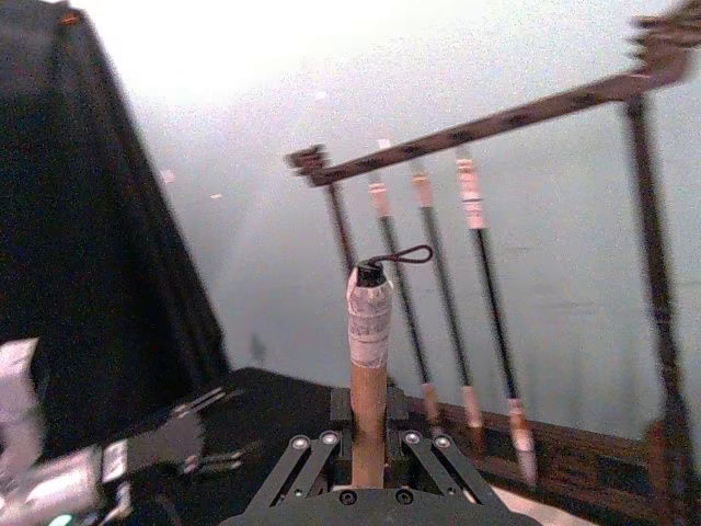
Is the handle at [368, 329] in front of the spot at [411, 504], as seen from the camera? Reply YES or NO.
NO
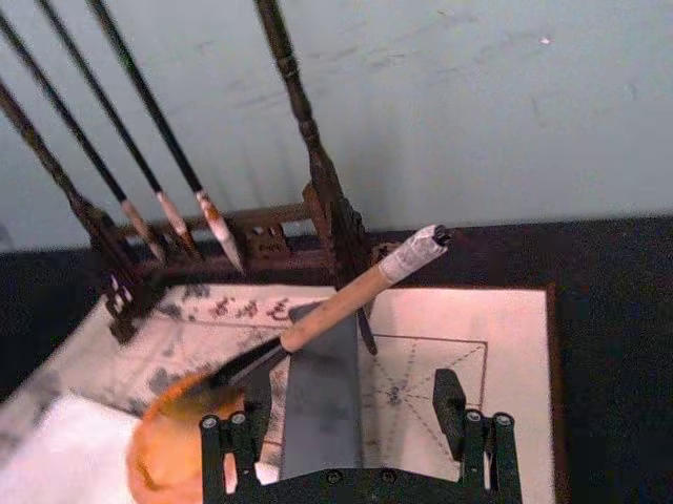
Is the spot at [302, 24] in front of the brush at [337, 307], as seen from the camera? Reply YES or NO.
NO
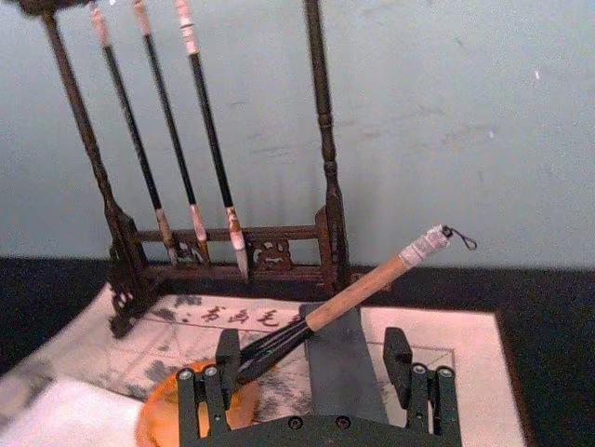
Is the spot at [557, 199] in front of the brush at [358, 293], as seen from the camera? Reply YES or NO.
NO
